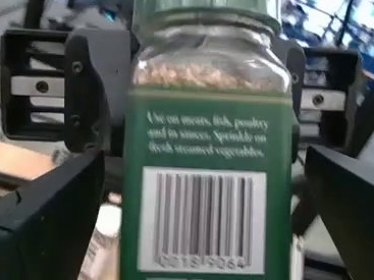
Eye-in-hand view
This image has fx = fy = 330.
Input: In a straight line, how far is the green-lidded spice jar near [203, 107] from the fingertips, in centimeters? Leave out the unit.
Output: 3.3
